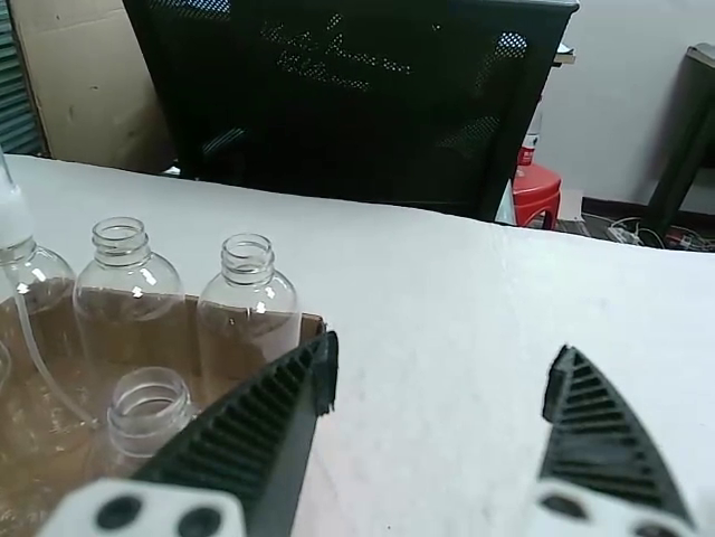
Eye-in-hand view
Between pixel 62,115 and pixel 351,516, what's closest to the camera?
pixel 351,516
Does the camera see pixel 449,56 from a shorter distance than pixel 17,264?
no
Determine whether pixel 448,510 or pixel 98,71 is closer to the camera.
pixel 448,510
